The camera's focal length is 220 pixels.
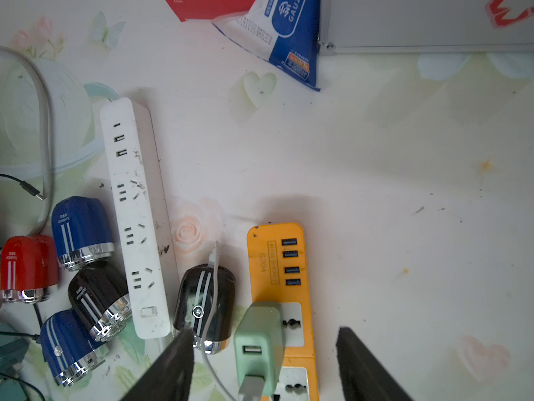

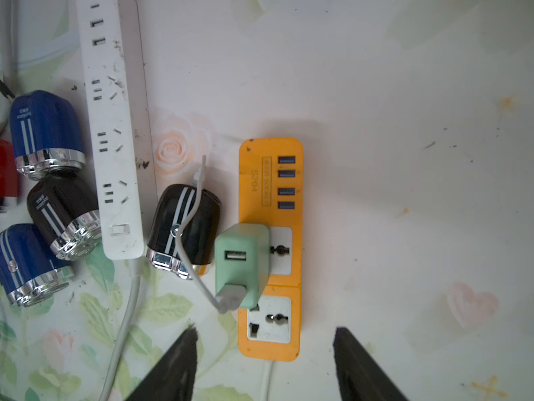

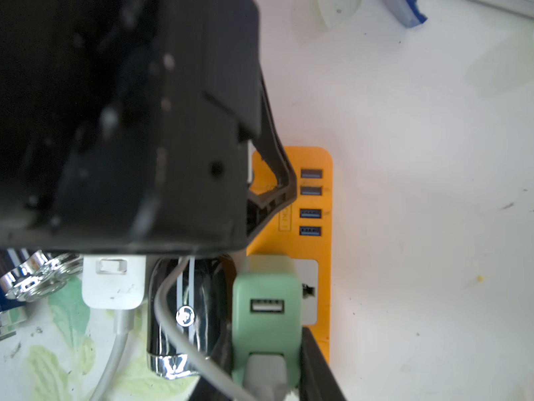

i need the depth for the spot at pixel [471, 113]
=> 16.5 cm
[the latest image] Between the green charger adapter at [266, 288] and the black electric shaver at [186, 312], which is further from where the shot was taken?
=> The black electric shaver
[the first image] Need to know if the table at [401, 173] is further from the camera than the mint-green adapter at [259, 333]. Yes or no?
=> Yes
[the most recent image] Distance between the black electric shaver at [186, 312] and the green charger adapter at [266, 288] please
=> 7.7 cm
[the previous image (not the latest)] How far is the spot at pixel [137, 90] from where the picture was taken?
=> 20.8 cm
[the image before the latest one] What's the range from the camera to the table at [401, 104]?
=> 18.6 cm
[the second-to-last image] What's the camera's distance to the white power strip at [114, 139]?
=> 19.5 cm
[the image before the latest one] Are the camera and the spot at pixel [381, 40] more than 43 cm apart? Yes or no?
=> No
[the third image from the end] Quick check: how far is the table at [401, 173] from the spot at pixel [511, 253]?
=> 10.4 cm
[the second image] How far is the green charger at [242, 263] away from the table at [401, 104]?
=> 17.4 cm
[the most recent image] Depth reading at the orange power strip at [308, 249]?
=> 12.9 cm
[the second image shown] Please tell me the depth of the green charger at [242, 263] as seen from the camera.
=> 12.5 cm
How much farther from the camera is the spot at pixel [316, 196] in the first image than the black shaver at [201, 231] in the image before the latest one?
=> 3.5 cm
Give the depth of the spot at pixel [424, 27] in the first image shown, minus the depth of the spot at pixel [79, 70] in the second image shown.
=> -4.7 cm
